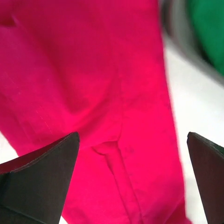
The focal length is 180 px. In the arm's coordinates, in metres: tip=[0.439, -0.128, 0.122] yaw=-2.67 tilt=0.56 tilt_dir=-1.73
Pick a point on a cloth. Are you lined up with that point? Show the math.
Cloth: at (77, 79)
Going straight down, the gripper lands at: (105, 95)
Offset right in the picture ≈ -0.033 m
Offset up in the picture ≈ 0.024 m
Picture right, in the arm's axes = (cos(yaw), sin(yaw)) = (cos(-2.67), sin(-2.67)) = (-0.891, -0.454)
Picture up, in the arm's axes = (-sin(yaw), cos(yaw)) = (0.454, -0.891)
Move = offset right * picture right + offset up * picture up = -0.033 * (-0.891, -0.454) + 0.024 * (0.454, -0.891) = (0.040, -0.006) m
Target = tip + move = (0.439, -0.128) + (0.040, -0.006) = (0.479, -0.134) m
Distance to move = sqrt(0.040^2 + (-0.006)^2) = 0.040 m
Lined up (within 0.02 m)? 0.040 >= 0.02, so no
